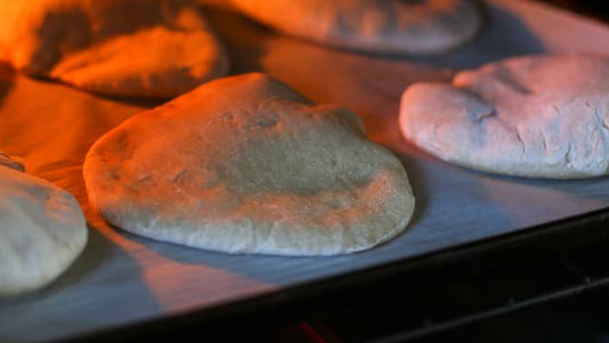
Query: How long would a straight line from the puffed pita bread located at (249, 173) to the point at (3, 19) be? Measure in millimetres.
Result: roughly 188 millimetres
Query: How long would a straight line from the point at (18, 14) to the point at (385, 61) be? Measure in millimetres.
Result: roughly 197 millimetres
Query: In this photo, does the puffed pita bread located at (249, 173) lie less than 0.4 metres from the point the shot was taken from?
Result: No.
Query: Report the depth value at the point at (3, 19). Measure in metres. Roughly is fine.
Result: 0.69 metres from the camera.
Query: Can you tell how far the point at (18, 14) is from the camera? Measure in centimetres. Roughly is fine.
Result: Somewhere near 69 centimetres.
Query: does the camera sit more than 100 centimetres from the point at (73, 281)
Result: No.
